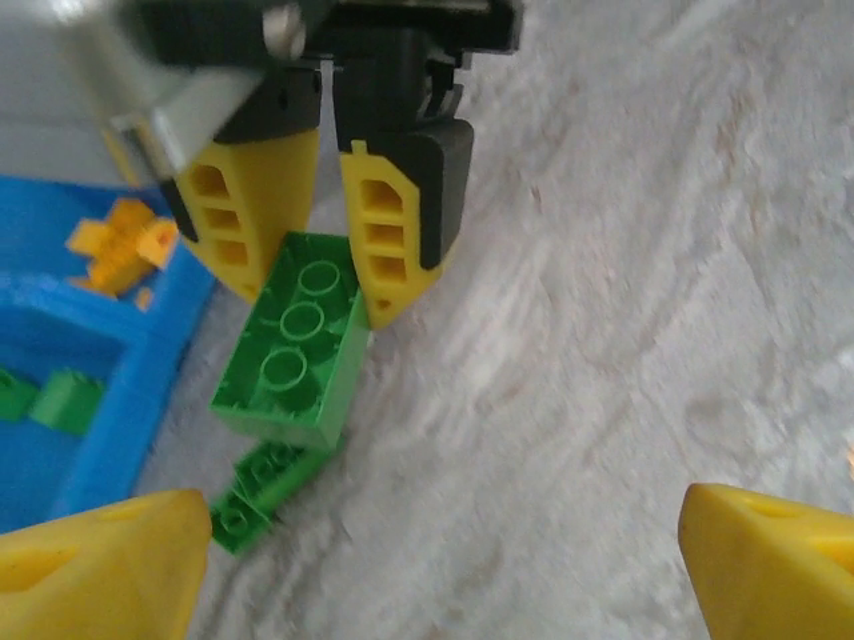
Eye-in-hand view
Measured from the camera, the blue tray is 35.2 centimeters away.
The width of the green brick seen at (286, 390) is 3.5 centimeters.
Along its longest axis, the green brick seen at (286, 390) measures 6.5 centimeters.
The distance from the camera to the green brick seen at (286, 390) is 13.9 centimeters.
